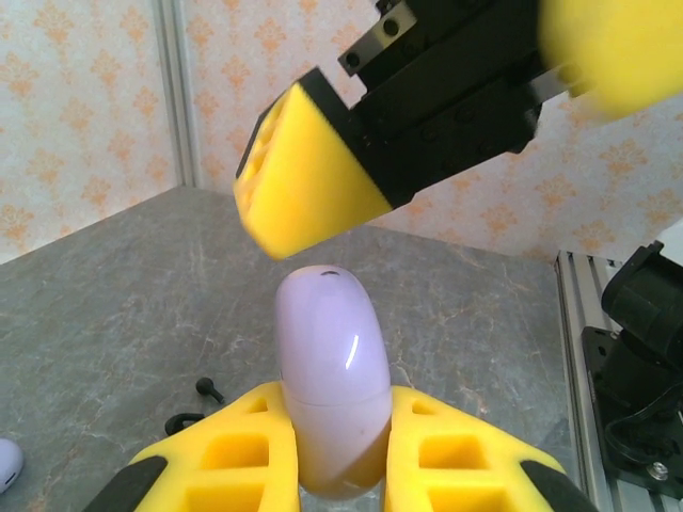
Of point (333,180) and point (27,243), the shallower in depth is point (333,180).
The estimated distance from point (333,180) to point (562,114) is 585 millimetres.
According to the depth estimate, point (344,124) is 152 millimetres from the camera.
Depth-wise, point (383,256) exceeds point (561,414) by 245 millimetres.
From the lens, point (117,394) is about 381 millimetres away.
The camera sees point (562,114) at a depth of 594 millimetres.
